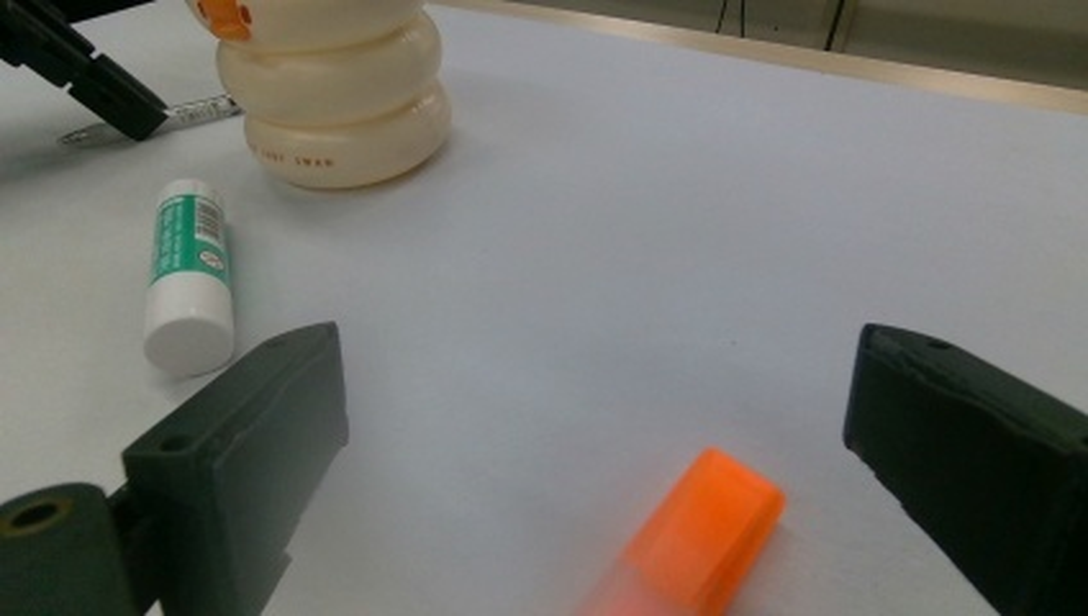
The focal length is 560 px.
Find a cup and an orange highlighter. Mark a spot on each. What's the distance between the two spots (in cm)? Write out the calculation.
Cup: at (337, 103), depth ≈ 23.7 cm
Orange highlighter: at (699, 527), depth ≈ 13.0 cm
Gap across the image ≈ 18.6 cm
Depth gap = 23.7 − 13.0 = 10.7 cm
Straight-line distance = √(gap across the image² + depth gap²) = √(18.6² + 10.7²) = 21.5 cm
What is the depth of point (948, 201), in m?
0.244
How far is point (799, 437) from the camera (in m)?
0.162
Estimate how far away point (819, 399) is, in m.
0.171
